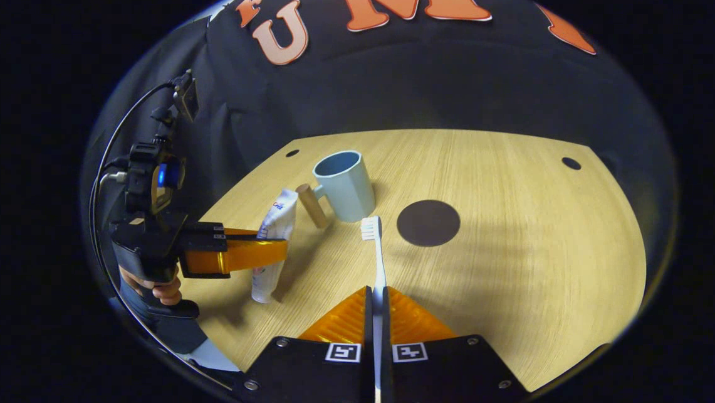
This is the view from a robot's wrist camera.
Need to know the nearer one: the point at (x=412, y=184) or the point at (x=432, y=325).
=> the point at (x=432, y=325)
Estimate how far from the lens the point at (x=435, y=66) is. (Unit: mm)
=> around 341 mm
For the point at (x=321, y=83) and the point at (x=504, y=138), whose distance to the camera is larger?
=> the point at (x=321, y=83)
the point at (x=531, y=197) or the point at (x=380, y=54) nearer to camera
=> the point at (x=531, y=197)
